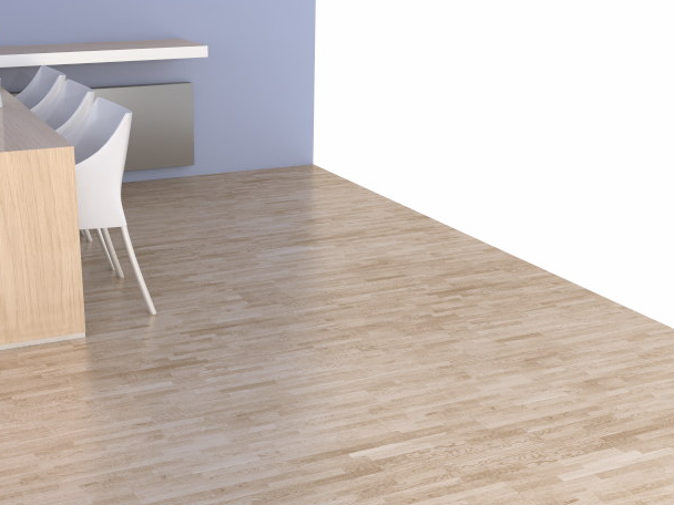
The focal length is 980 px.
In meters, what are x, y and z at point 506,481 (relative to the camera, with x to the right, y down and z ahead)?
(0.46, 0.62, 2.71)

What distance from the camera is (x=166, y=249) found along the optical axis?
4.62m

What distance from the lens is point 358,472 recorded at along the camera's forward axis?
2719mm

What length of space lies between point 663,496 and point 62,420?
172cm

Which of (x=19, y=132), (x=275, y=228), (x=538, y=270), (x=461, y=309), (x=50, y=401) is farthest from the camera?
(x=275, y=228)

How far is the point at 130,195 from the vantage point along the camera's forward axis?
5.60m

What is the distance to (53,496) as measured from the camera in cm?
254

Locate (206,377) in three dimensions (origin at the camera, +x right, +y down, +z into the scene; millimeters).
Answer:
(-438, 420, 3278)

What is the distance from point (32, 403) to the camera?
3047mm

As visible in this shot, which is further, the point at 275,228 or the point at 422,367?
the point at 275,228

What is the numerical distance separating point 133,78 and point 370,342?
9.42 ft

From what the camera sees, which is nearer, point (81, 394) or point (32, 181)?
point (81, 394)

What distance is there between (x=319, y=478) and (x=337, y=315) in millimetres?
1244

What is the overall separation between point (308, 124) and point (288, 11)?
73 centimetres

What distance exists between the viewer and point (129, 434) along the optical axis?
2.88 meters

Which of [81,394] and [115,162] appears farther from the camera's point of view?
[115,162]

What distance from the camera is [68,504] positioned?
251cm

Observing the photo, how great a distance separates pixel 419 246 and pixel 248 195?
4.25ft

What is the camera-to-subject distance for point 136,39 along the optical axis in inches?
224

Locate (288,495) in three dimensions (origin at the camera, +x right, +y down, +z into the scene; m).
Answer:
(-0.13, 0.64, 2.59)

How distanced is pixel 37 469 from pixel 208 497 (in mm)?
509

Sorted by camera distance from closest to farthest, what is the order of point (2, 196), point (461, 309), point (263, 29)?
1. point (2, 196)
2. point (461, 309)
3. point (263, 29)

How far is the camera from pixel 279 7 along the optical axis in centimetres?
606
